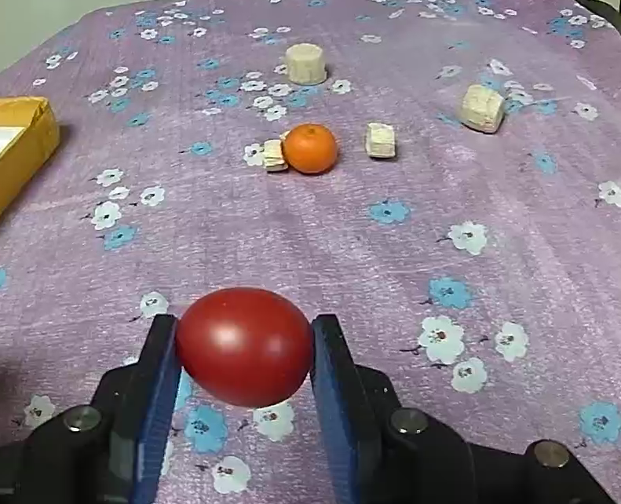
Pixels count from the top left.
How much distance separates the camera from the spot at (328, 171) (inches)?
From the lens, the spot at (328, 171) is about 12.4 in away.
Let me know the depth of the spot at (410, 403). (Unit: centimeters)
In camera coordinates, the spot at (410, 403) has a depth of 19.6 cm.
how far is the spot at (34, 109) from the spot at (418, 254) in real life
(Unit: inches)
The distance of the spot at (418, 254) from the spot at (34, 109) is about 13.9 in.
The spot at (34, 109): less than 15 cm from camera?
nope
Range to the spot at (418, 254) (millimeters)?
The spot at (418, 254) appears at a camera distance of 258 mm.
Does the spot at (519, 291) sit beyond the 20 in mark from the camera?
nope
